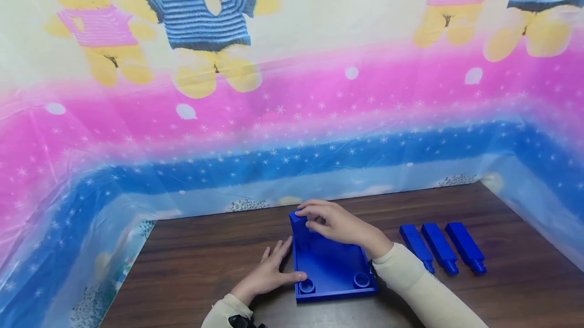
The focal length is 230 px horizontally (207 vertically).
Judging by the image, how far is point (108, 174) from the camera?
0.57 meters

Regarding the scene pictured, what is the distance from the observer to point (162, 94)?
1.507 ft

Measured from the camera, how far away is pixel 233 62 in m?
0.44

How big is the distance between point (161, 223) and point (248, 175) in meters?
0.33

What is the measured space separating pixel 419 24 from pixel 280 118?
34.0 centimetres

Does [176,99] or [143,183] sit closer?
[176,99]

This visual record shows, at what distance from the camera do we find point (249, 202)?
2.199 ft

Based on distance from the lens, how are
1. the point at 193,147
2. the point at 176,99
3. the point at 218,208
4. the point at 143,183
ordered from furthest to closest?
1. the point at 218,208
2. the point at 143,183
3. the point at 193,147
4. the point at 176,99

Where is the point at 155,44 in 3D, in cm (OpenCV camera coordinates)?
(-25.0, -24.0, 40.7)

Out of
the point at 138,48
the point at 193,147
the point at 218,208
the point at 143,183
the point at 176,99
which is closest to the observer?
the point at 138,48

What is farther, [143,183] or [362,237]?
[143,183]

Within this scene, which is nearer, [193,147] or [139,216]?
[193,147]

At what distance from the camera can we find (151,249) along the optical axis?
603 millimetres

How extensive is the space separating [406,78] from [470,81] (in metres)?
0.15

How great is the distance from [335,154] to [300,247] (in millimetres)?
273

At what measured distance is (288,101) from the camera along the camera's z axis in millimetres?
510

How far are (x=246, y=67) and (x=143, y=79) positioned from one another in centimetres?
19.7

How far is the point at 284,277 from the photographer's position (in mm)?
469

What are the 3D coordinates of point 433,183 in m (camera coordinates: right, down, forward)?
(0.413, 0.059, 0.688)

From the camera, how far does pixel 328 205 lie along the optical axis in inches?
17.74

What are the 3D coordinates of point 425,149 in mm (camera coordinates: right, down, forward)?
(345, -46, 610)

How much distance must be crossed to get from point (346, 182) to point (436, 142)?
0.856ft

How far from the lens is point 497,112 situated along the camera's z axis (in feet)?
1.88
